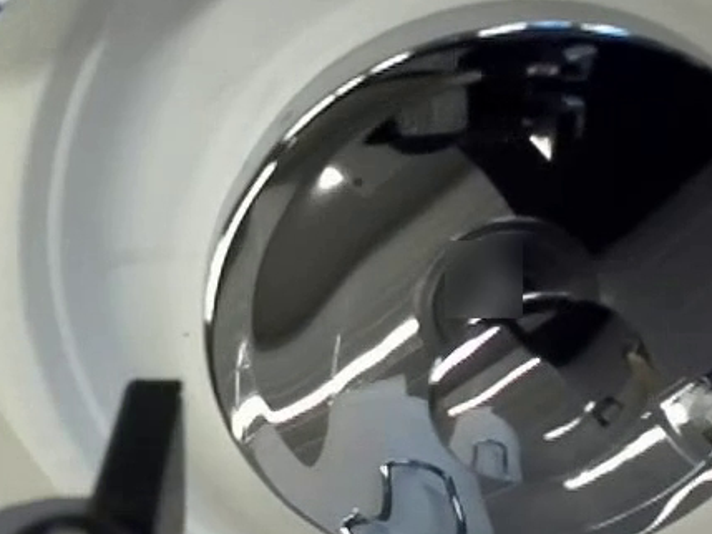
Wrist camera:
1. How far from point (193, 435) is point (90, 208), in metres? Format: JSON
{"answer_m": 0.059}
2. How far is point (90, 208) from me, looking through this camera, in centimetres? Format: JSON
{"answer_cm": 24.0}
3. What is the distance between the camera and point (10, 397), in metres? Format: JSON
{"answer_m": 0.246}
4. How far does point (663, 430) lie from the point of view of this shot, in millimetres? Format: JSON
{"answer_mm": 263}
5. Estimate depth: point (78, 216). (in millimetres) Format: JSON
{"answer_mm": 239}
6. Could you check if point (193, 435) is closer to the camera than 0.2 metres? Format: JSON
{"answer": false}
